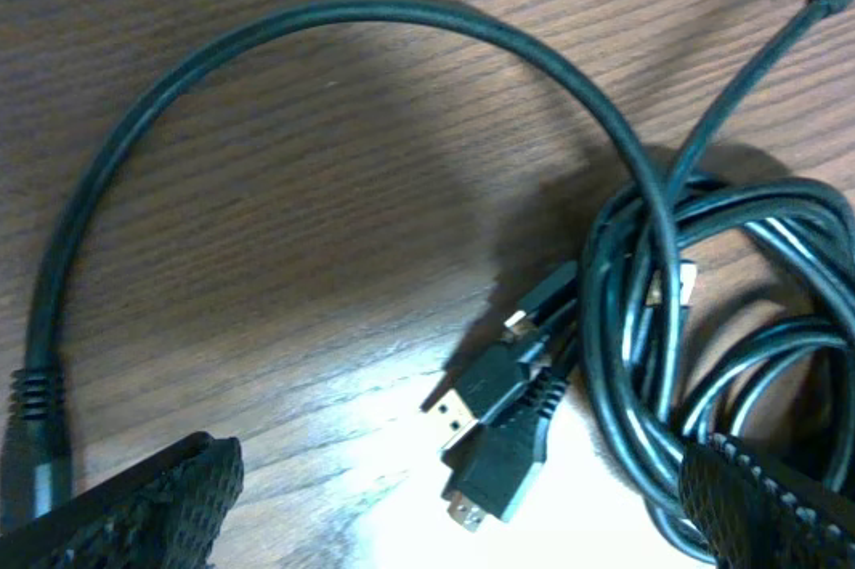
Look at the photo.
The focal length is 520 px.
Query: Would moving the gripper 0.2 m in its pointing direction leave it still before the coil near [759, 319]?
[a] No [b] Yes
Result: [a]
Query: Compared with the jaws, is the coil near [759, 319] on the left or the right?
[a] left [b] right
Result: [b]
